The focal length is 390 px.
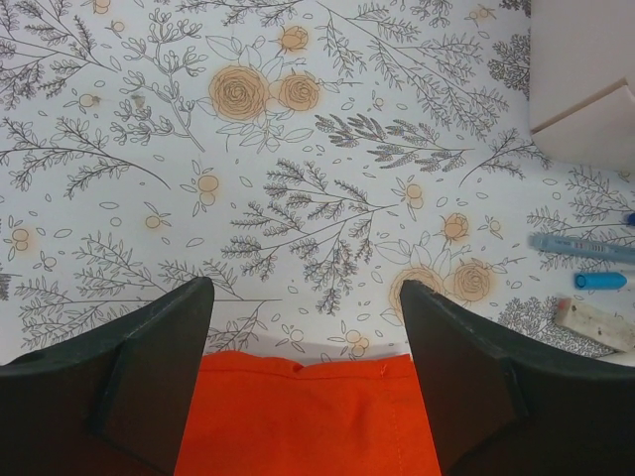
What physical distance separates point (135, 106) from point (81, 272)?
111 mm

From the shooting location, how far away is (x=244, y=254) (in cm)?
25.1

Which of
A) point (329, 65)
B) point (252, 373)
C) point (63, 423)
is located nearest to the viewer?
point (63, 423)

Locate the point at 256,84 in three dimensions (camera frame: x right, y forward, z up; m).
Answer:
(-0.036, 0.263, 0.106)

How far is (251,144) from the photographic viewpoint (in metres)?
0.259

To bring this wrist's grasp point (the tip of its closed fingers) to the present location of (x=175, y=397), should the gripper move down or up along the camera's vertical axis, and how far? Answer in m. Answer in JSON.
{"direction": "down", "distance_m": 0.027}

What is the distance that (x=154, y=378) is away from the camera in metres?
0.097

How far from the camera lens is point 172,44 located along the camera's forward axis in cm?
25.9

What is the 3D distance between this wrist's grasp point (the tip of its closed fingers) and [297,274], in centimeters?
10.5

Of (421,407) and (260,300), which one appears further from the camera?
(260,300)

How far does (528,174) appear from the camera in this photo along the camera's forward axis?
28.2 cm

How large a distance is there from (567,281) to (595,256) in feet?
0.085

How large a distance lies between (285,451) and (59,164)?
0.720ft

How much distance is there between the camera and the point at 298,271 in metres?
0.254

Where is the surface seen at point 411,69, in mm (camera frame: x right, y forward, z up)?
(73, 278, 124)

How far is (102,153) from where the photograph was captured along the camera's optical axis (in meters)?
0.246

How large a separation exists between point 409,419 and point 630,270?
8.23 inches

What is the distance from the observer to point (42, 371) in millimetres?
61

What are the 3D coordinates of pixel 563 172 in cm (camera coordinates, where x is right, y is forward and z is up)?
(18.8, 28.5, 5.2)

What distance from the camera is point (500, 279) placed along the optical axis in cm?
27.1

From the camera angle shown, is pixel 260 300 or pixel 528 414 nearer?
pixel 528 414

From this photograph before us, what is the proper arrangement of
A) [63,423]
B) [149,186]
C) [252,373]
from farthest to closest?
1. [149,186]
2. [252,373]
3. [63,423]

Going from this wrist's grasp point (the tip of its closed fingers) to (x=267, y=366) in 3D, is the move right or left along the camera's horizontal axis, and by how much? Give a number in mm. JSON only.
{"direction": "left", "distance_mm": 22}

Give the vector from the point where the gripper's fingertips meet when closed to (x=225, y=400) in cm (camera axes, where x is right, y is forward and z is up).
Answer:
(-4.4, 5.8, -6.7)

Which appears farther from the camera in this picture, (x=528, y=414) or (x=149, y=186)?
(x=149, y=186)

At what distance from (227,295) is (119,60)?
17.0cm

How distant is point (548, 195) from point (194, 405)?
0.902 feet
